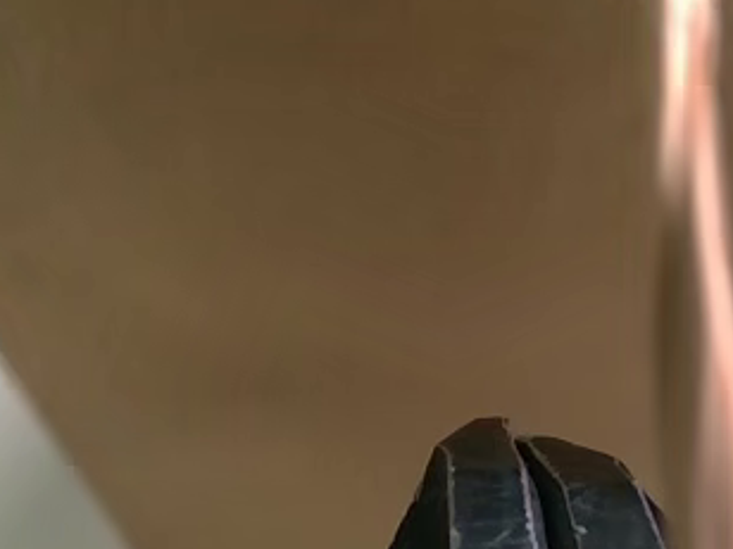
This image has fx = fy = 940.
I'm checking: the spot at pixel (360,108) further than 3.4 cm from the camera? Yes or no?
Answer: Yes.
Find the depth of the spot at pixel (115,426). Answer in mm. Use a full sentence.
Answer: The spot at pixel (115,426) sits 118 mm from the camera.
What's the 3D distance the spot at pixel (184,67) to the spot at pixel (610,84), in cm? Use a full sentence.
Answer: In the real scene, the spot at pixel (184,67) and the spot at pixel (610,84) are separated by 3 cm, point to point.
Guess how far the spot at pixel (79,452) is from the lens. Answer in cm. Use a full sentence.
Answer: In camera coordinates, the spot at pixel (79,452) has a depth of 12 cm.
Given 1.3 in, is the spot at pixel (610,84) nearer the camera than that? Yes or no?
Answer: No.
